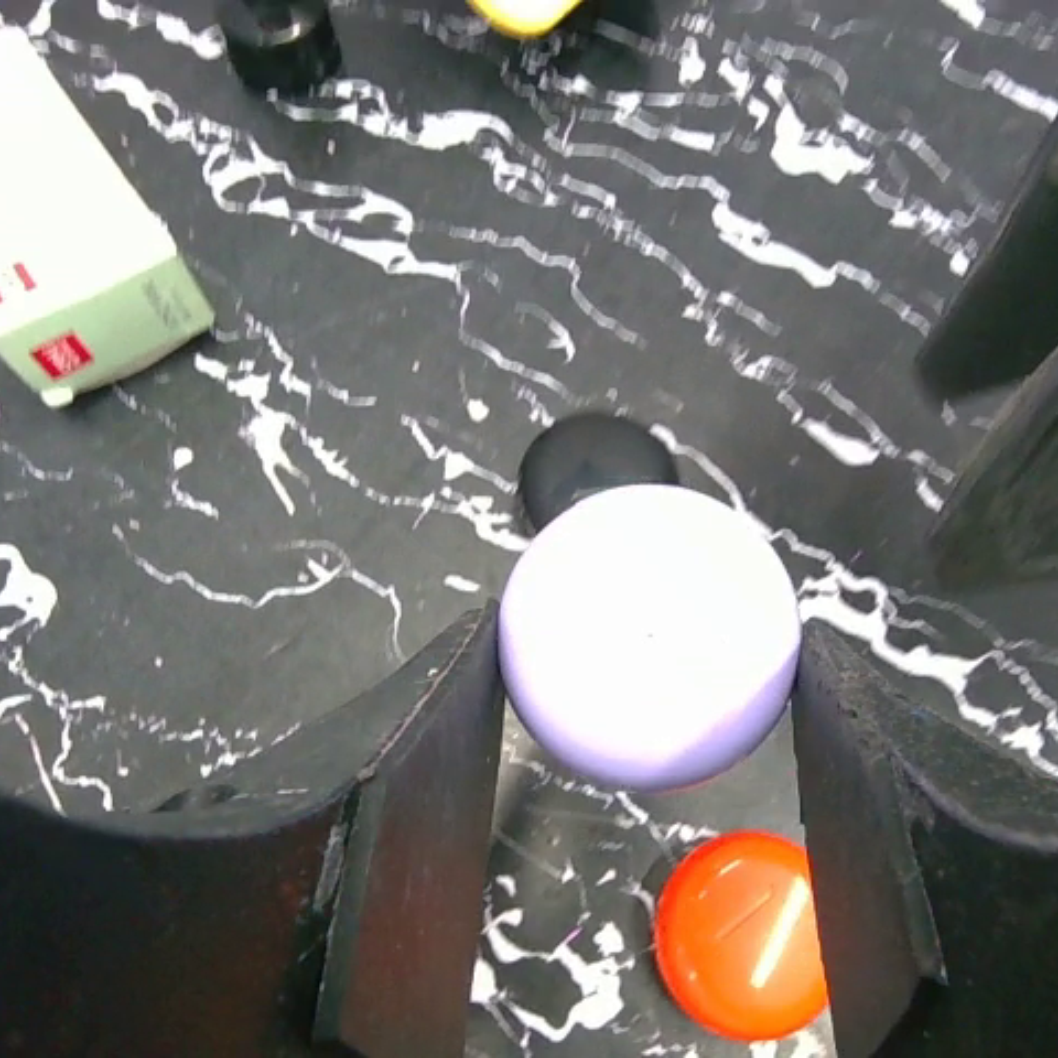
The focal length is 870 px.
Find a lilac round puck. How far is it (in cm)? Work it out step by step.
Location: (653, 633)
Edges: (650, 486), (650, 790)
Size in pixels = 790 - 486 = 304 px
True size ≈ 4.8 cm
Distance = focal length × true size / size in pixels = 870 × 4.8 / 304 = 13.7 cm
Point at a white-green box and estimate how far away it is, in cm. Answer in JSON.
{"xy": [71, 267], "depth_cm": 24.0}
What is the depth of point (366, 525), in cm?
26.2
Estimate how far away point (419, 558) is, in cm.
26.0
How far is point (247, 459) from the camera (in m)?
0.265
